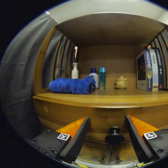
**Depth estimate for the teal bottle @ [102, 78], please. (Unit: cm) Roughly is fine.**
45 centimetres.

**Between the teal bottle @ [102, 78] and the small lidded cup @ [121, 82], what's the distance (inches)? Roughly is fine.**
5 inches.

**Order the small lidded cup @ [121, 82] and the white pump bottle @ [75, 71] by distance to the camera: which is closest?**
The small lidded cup.

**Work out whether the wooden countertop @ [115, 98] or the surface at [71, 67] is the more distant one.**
The surface at [71, 67].

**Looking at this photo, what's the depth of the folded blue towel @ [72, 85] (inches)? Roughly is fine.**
11 inches.

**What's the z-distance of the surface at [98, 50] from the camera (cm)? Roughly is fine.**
54 centimetres.

